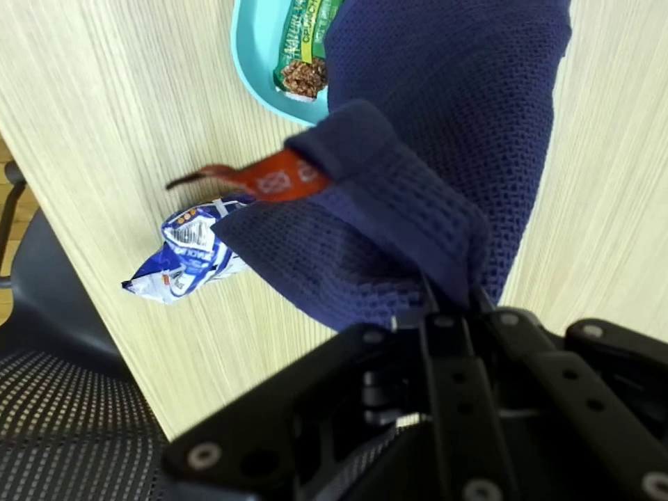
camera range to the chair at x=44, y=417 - 858 mm
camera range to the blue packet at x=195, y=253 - 450 mm
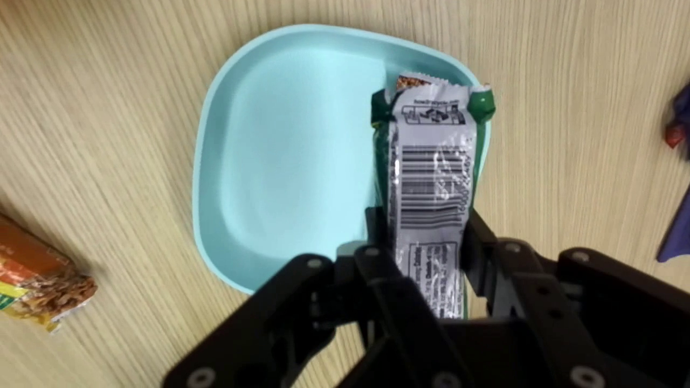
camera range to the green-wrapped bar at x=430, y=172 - 145 mm
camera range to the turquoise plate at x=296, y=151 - 263 mm
